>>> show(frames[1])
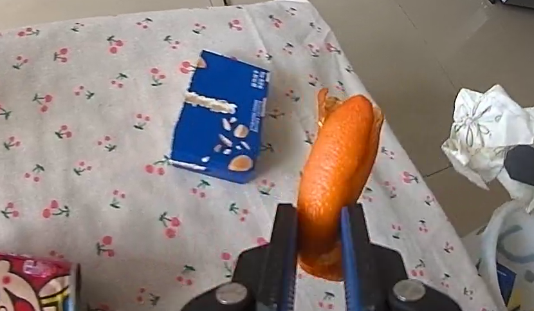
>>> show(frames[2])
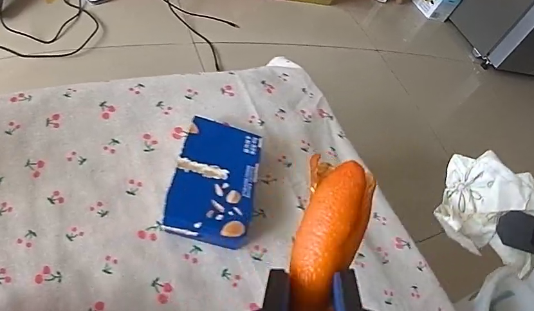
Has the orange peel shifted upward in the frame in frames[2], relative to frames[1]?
No.
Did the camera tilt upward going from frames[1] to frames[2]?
Yes.
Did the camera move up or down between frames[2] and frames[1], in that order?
Down.
